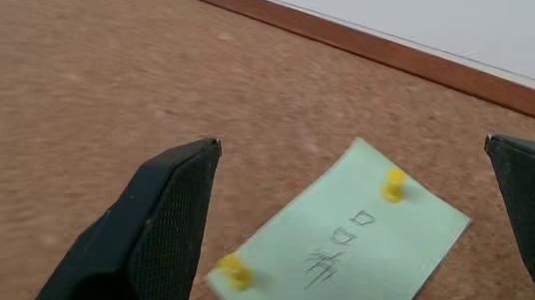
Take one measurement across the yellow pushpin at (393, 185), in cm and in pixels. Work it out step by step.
Physical size ~ 1.3 cm
Edge pixels: (391, 202), (396, 168)
Apparent size = sqrt((396 - 391)**2 + (202 - 168)**2) = 34 px
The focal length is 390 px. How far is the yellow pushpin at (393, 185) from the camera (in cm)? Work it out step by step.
Depth = focal length * physical size / apparent size = 390 * 1.3 / 34 = 14.9 cm
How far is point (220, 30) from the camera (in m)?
0.210
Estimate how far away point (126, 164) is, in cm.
14.9
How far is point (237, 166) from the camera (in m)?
0.150
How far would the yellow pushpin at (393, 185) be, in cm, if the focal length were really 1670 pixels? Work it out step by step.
Depth = focal length * physical size / apparent size = 1670 * 1.3 / 34 = 63.9 cm
